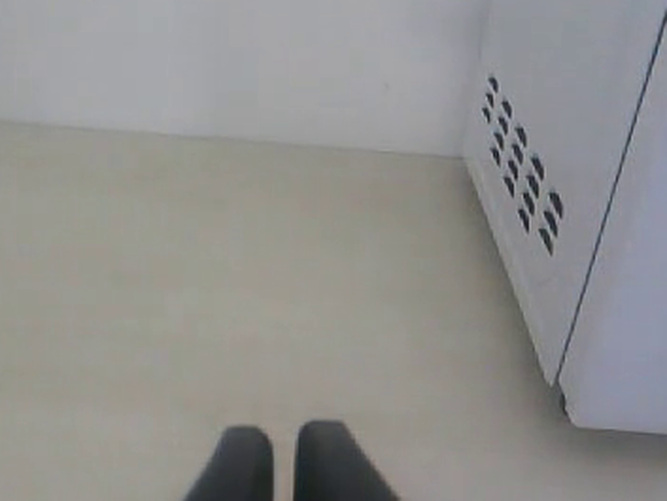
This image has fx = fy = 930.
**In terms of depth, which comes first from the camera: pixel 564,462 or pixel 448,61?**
Pixel 564,462.

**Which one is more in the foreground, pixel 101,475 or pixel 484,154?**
Pixel 101,475.

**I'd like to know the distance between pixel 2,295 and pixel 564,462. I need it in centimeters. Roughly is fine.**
30 cm.

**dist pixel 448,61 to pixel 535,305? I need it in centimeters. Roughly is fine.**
24 cm.

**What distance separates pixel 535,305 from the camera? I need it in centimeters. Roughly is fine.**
48 cm.

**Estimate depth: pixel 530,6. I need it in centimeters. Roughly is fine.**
54 cm.

